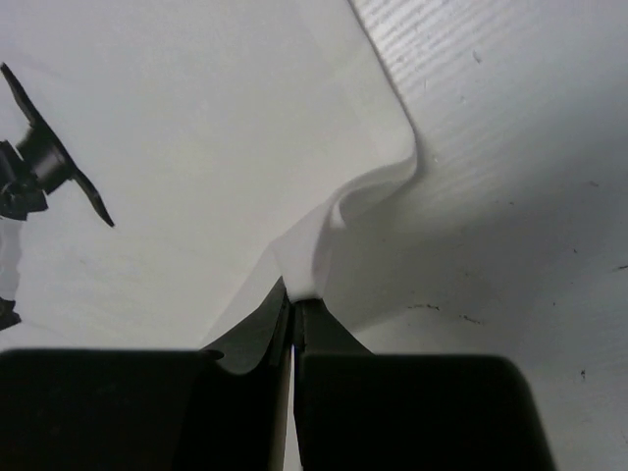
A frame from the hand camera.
measured depth of the point at (346, 25) (cm) = 16
the point at (449, 28) depth from viewpoint (cm) = 14
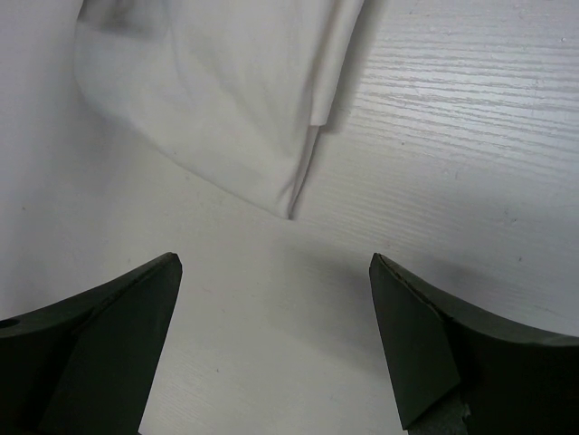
measured depth of the point at (337, 152) (cm) = 25
the point at (336, 396) depth from viewpoint (cm) = 28
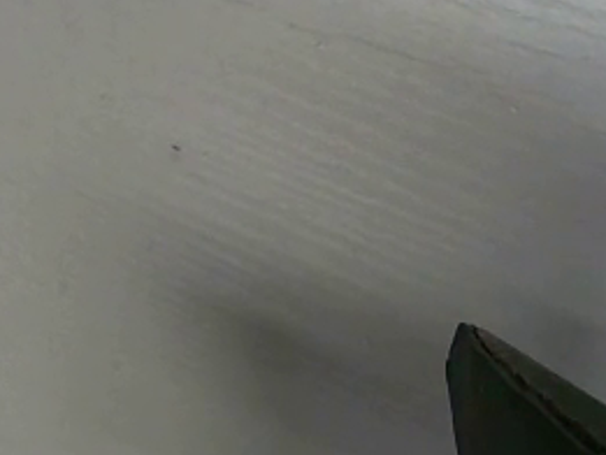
measured depth of the point at (600, 261) (cm) = 21
the point at (17, 265) depth from viewpoint (cm) = 26
